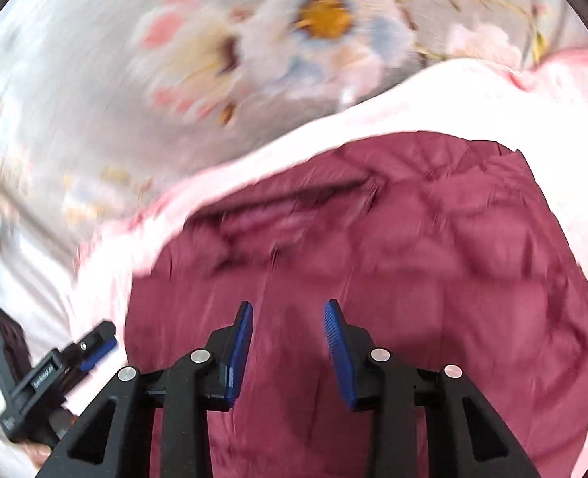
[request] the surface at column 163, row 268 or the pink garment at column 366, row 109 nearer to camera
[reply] It's the pink garment at column 366, row 109.
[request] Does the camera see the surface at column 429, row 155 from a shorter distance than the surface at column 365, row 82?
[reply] Yes
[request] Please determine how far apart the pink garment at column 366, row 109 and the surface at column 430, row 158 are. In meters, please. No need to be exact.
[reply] Roughly 0.13m in a straight line.
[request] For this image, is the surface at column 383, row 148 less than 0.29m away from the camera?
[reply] Yes
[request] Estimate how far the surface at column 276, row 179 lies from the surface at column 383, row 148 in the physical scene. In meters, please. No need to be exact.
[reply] 0.12m
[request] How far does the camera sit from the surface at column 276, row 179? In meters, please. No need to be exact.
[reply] The camera is 0.27m from the surface at column 276, row 179.
